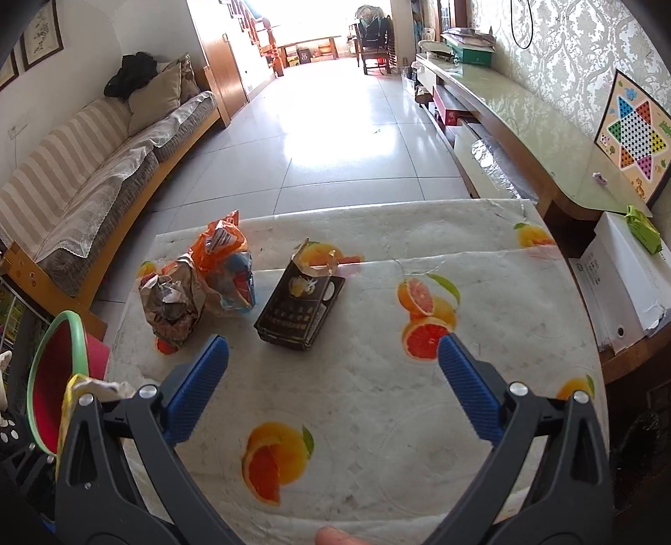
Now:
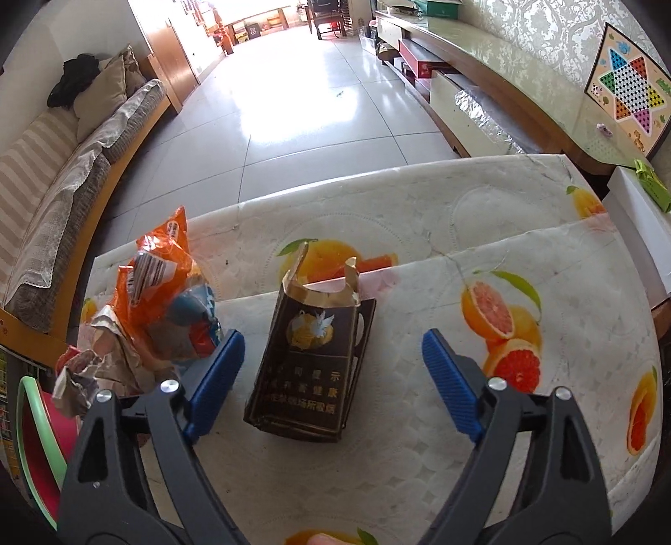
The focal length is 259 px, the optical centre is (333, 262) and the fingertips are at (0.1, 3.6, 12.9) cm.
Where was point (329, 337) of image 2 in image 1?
[312, 291]
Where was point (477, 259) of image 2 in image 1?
[417, 265]
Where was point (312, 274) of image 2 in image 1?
[311, 261]
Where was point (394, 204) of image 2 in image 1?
[371, 227]
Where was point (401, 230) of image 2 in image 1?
[371, 242]
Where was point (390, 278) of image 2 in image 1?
[357, 269]
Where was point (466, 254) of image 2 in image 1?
[410, 261]
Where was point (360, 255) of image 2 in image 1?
[342, 254]
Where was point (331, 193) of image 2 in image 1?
[333, 216]
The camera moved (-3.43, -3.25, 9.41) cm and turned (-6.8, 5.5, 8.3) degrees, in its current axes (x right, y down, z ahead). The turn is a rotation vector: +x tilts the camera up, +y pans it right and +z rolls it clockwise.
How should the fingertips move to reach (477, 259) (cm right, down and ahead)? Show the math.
In image 1: (417, 265)
Lens distortion: too large to triangulate
Depth by eye ≈ 13.8 cm
Right of the camera ≈ 8.6 cm
Down from the camera ≈ -0.2 cm
Offset = (right, down, depth) − fingertips = (8.6, -0.2, 13.8) − (0.1, 3.6, 12.9) = (8.5, -3.8, 0.9) cm
Between the fingers? no
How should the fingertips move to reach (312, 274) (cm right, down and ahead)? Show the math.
In image 1: (311, 261)
Lens distortion: small
Corrected for the turn = (311, 261) rotated by (6.8, -5.5, -8.3) degrees = (283, 235)
Shift in y = 235 − 274 = -39 px
Pixels from centre = 235 − 262 = -27 px
Depth = (focal length × move down − pixels from centre × move ahead) / shift = (259 × (-3.25) − (-27) × 9.41) / (-39) = (-841.75 − (-254.07)) / (-39) = -587.68 / (-39) = 15.1 cm
Right of the camera = (x − centre x) × depth / focal length = (312 − 333) × 15.1 / 259 = -1.2 cm
Down from the camera = (y − centre y) × depth / focal length = (274 − 262) × 15.1 / 259 = 0.7 cm
Offset = (right, down, depth) − fingertips = (-1.2, 0.7, 15.1) − (0.1, 3.6, 12.9) = (-1.3, -2.9, 2.2) cm
Between the fingers? no
